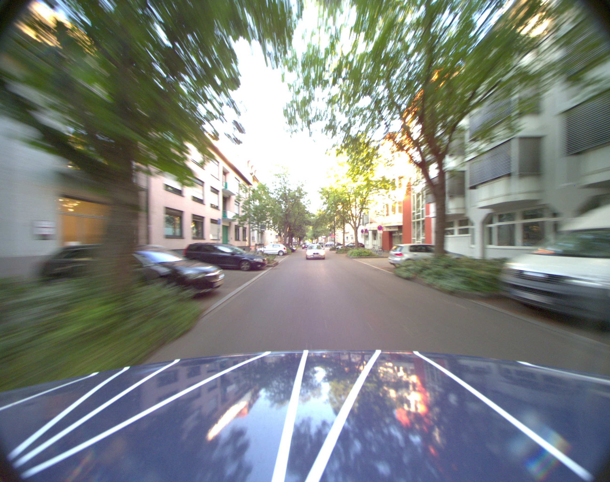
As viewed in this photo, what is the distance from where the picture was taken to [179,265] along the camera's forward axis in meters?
6.61

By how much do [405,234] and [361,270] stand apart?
13807 millimetres

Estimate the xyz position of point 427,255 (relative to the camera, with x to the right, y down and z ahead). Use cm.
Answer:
(658, 67, 1162)

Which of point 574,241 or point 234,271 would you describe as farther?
point 234,271

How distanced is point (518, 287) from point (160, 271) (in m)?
8.29

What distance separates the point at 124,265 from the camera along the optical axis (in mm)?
3192

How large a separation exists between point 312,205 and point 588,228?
33176mm

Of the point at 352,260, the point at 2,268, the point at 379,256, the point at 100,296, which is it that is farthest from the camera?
the point at 379,256

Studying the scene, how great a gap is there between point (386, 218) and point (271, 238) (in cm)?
3465

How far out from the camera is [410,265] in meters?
10.1

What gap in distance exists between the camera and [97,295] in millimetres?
2874

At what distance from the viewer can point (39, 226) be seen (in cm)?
717

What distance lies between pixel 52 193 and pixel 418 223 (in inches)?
1097

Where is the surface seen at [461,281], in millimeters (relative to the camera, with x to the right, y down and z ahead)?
(4666, 1143, 6435)

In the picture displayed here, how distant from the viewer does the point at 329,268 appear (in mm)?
13638

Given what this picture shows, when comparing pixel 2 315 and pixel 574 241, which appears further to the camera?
pixel 574 241

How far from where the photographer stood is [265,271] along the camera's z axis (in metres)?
12.5

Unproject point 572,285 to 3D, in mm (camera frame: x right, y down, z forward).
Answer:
(4530, 714, 3639)

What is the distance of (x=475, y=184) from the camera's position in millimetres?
12314

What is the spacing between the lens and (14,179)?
657cm

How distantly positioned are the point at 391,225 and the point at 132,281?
25903 mm

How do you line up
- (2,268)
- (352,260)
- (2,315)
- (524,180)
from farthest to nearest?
(352,260)
(524,180)
(2,268)
(2,315)

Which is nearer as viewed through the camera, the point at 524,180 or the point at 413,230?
the point at 524,180
